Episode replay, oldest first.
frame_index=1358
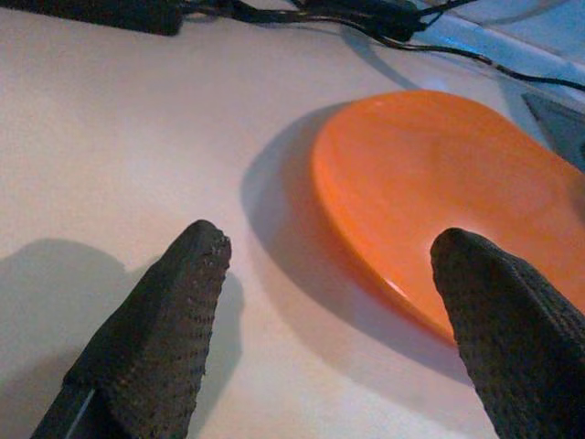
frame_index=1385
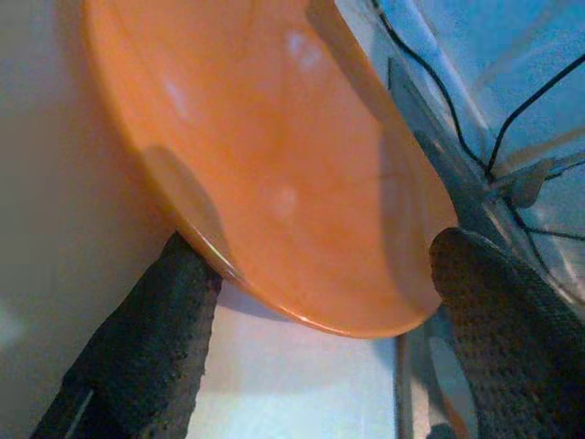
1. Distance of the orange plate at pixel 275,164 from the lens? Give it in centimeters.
14.4 cm
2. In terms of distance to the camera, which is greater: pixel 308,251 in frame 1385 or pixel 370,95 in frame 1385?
Pixel 370,95 in frame 1385
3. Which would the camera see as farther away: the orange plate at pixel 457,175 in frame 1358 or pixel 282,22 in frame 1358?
Pixel 282,22 in frame 1358
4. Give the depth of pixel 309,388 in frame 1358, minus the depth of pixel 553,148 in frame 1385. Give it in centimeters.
-37.5 cm
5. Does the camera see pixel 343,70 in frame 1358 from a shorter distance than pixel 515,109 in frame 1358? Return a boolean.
True
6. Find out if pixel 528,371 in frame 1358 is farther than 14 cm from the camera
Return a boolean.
False
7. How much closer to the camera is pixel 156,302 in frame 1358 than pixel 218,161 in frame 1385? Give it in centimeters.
5.2 cm
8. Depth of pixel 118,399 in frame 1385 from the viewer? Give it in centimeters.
5.4 cm
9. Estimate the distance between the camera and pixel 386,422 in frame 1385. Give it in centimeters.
15.0 cm
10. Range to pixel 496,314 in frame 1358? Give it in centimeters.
7.4 cm
